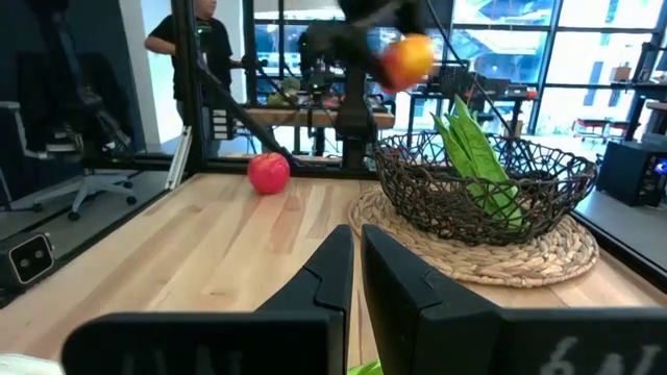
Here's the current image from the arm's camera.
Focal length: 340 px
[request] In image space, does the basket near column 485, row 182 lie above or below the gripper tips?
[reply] Above
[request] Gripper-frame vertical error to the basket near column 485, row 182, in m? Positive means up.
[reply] -0.074
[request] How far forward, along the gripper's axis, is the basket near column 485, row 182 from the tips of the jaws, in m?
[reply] 0.275
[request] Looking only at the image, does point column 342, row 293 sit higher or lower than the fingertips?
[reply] Lower
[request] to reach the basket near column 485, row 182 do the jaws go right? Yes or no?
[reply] Yes
